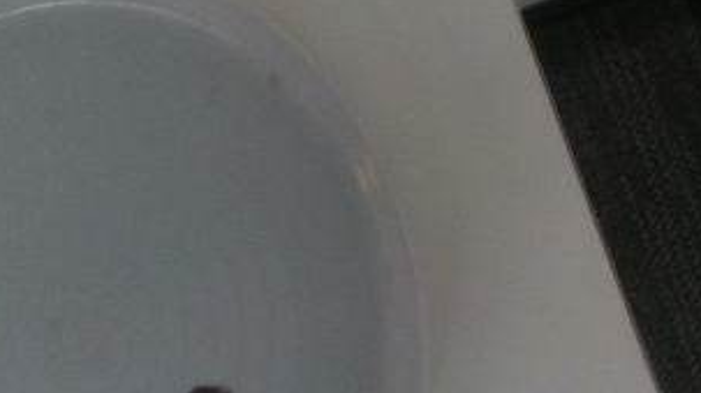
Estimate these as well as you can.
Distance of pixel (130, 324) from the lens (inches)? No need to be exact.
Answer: 11
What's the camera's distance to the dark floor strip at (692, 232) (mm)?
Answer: 862
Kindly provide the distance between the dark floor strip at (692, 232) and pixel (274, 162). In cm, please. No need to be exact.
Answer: 67
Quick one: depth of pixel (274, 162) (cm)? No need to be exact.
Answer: 26
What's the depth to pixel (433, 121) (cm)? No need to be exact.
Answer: 25
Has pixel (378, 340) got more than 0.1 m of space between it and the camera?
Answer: yes
